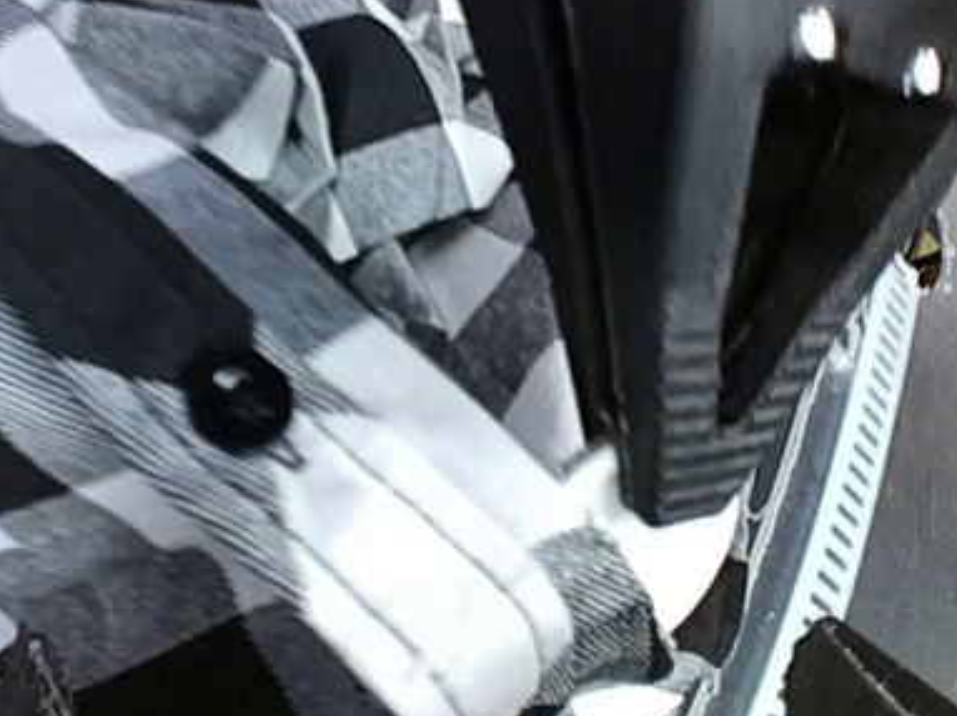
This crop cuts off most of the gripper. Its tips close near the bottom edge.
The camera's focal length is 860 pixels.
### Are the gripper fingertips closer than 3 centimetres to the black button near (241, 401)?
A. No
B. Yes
A

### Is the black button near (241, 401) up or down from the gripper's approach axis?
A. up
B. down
A

